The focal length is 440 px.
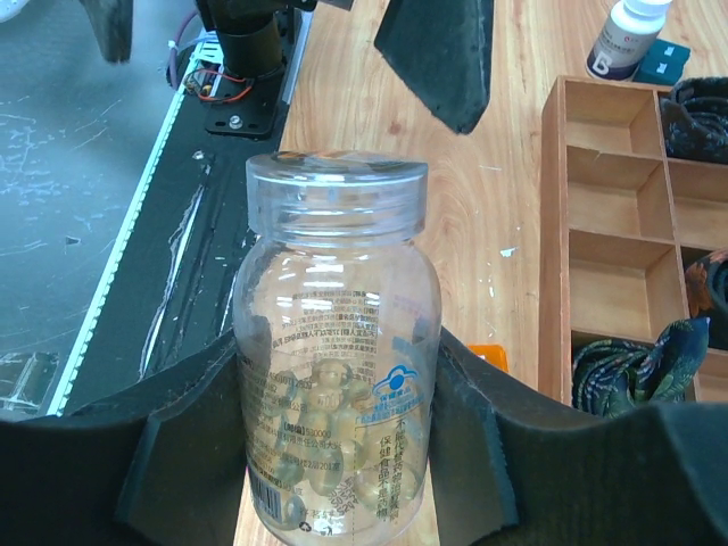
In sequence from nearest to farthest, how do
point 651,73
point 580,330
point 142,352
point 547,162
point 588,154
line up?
point 580,330 < point 142,352 < point 588,154 < point 547,162 < point 651,73

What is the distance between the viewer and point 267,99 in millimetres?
470

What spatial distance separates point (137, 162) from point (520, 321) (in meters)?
0.394

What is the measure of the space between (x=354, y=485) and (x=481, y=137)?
41.7 centimetres

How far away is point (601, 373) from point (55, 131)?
554mm

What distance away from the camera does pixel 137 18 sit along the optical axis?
1.774ft

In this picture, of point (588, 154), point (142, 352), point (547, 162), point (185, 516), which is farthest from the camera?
point (547, 162)

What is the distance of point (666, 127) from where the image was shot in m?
0.377

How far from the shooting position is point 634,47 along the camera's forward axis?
1.423ft

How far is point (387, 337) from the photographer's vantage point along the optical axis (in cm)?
9.1

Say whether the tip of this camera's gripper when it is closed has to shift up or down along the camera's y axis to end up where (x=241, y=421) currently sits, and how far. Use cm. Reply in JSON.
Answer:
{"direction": "down", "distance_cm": 2.0}

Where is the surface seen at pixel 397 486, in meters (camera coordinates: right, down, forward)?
(0.008, 0.049, 0.100)

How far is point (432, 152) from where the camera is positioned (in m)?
0.442

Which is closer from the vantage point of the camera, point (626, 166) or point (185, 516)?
point (185, 516)

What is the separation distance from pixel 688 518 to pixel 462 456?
0.183 ft

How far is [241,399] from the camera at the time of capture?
0.114 metres

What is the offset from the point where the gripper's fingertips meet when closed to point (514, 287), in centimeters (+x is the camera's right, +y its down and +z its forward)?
(13.8, -0.5, 22.8)

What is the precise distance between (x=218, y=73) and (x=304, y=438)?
1.628 ft

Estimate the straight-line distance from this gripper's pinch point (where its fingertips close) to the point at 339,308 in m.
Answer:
0.063

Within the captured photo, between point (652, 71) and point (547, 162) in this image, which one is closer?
point (547, 162)

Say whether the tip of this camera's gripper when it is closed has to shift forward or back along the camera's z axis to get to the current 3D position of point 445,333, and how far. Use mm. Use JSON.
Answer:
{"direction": "back", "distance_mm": 24}

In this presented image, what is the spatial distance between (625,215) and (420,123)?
0.705 ft

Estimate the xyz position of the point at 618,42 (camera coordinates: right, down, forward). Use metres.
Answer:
(0.257, -0.227, 0.437)

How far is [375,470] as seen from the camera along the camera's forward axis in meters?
0.096

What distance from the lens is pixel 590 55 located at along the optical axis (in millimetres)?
476

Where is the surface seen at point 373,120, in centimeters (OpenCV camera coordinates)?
(1.4, -15.7, 46.3)

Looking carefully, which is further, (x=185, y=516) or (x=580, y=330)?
(x=580, y=330)
